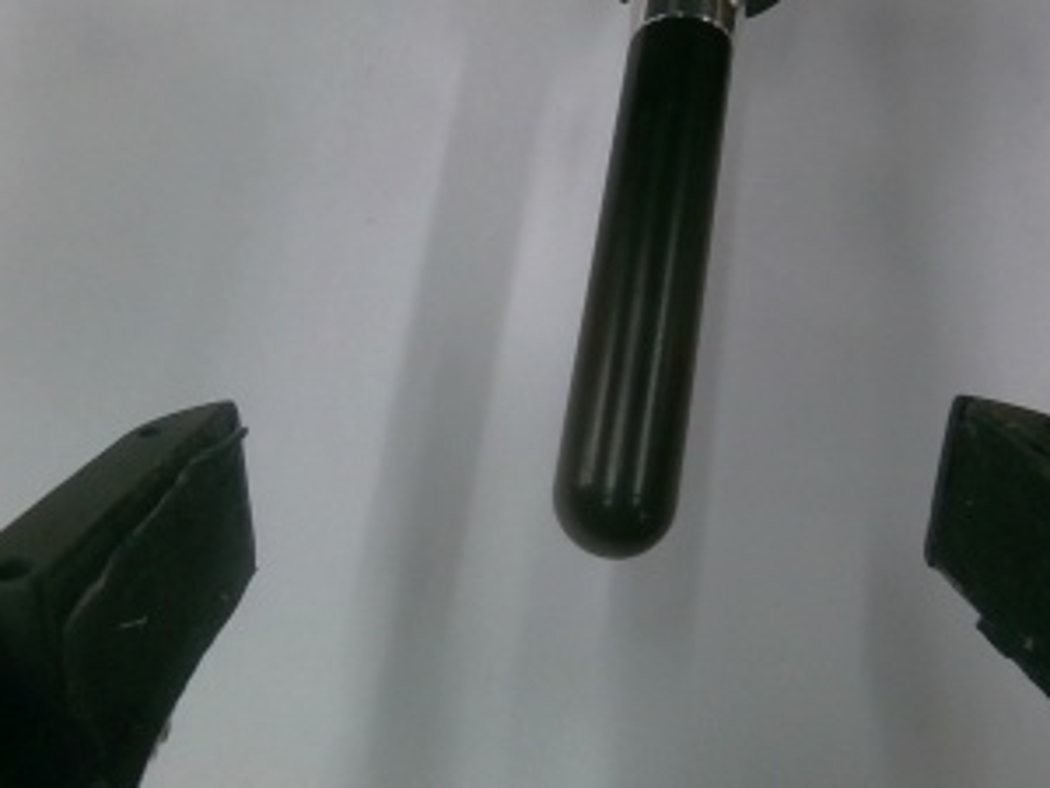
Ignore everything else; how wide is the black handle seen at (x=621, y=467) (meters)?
0.016 m
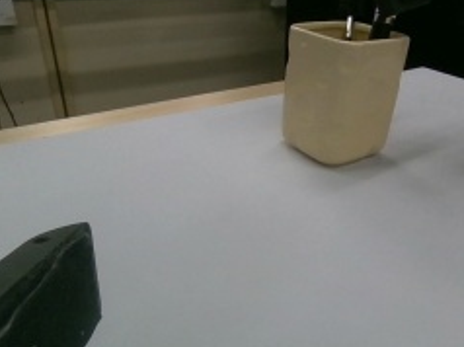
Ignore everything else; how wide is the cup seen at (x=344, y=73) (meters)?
0.094 m
